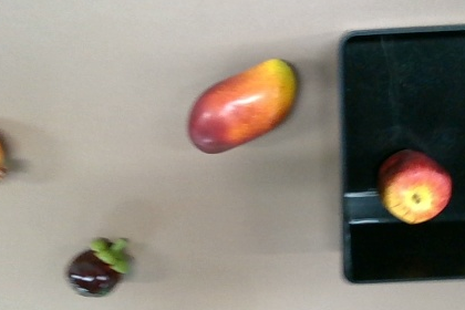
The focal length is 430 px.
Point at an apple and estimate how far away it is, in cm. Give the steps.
Position in the image: (414, 187)
Edge pixels: (386, 160), (439, 213)
Size in the image = √((439 − 386)² + (213 − 160)²) = 75 px
Real size ≈ 7.6 cm
Depth = focal length × real size / size in the image = 430 × 7.6 / 75 = 43.6 cm
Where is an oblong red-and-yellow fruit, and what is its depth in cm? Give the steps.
Position in the image: (243, 105)
Edge pixels: (188, 133), (298, 81)
Size in the image = √((298 − 188)² + (133 − 81)²) = 122 px
Real size ≈ 11.9 cm
Depth = focal length × real size / size in the image = 430 × 11.9 / 122 = 41.9 cm
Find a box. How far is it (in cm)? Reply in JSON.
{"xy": [417, 91], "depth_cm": 44.7}
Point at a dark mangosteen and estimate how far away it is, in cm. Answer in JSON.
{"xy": [96, 267], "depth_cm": 49.4}
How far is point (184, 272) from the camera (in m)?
0.55
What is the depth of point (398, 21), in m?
0.42
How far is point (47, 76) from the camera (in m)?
0.45
